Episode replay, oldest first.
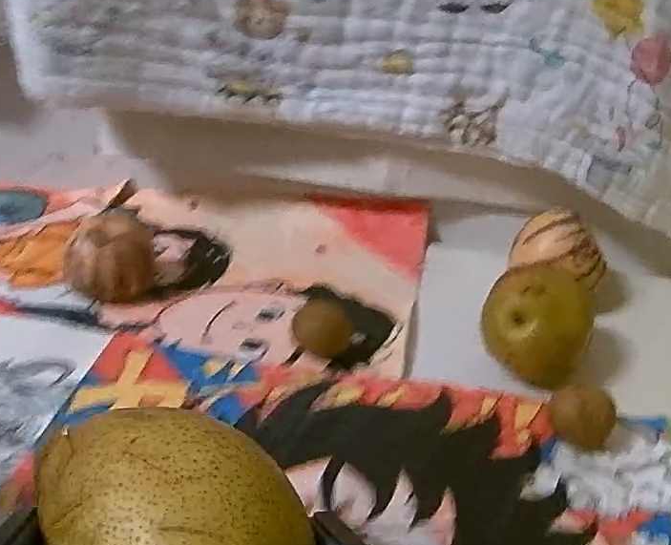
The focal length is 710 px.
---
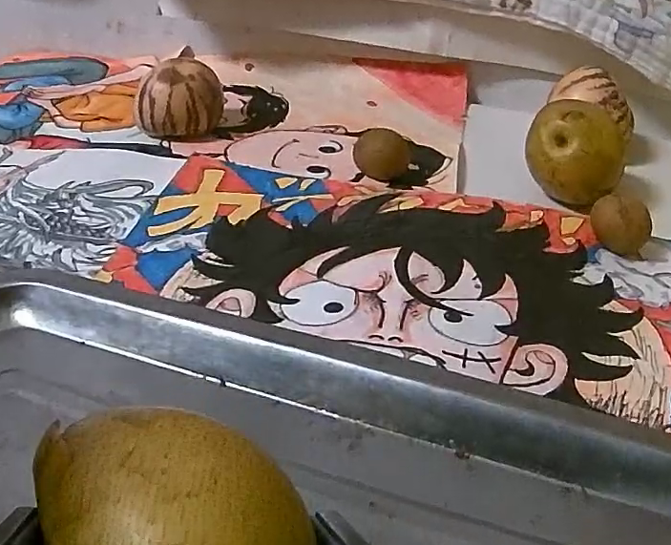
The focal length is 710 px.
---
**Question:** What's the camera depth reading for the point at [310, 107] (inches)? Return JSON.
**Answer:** {"value_in": 17.9}

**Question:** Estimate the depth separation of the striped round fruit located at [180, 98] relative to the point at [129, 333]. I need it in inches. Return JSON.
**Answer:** {"value_in": 5.7}

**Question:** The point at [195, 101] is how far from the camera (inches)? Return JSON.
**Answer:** {"value_in": 15.4}

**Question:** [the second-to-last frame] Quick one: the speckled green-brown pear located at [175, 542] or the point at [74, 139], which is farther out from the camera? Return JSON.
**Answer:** {"value": "point at [74, 139]"}

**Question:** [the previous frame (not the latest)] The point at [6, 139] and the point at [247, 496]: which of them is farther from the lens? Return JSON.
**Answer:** {"value": "point at [6, 139]"}

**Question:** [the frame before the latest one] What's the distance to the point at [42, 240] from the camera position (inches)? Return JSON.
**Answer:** {"value_in": 17.1}

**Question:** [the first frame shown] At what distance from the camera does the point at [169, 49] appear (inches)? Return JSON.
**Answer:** {"value_in": 14.9}

